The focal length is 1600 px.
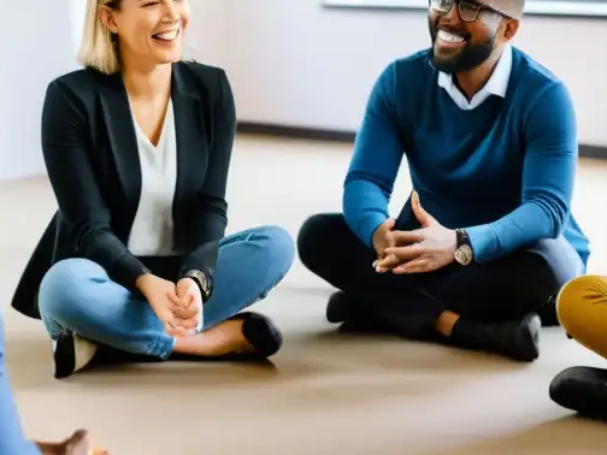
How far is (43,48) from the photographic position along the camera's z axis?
7.12m

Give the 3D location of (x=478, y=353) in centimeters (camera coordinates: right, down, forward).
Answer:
(45, 32, 414)

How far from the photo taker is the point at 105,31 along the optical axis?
155 inches

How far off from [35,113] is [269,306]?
2.82 m

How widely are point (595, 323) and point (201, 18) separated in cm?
495

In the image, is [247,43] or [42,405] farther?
[247,43]

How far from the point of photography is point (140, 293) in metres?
3.88

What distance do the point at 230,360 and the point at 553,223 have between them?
0.89 m

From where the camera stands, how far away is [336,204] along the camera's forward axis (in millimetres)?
6218

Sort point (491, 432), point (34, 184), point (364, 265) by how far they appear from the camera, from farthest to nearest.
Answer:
point (34, 184) > point (364, 265) > point (491, 432)

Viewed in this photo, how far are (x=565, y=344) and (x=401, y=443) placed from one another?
0.89m

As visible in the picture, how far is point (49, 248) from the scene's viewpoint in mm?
4071

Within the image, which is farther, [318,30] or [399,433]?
[318,30]

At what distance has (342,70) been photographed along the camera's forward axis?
7985 millimetres

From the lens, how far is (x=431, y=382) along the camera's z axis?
12.8 ft

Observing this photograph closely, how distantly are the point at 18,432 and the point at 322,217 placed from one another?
8.23ft

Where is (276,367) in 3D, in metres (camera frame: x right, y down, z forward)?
(-0.07, 0.35, 4.04)

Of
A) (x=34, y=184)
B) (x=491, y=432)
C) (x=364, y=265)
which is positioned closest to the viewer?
(x=491, y=432)

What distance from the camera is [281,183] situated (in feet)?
22.1

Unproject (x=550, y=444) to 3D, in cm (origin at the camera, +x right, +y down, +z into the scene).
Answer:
(53, 46, 341)

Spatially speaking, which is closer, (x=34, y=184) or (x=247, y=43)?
(x=34, y=184)

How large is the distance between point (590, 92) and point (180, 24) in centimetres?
371

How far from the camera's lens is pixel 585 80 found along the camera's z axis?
7.25 metres
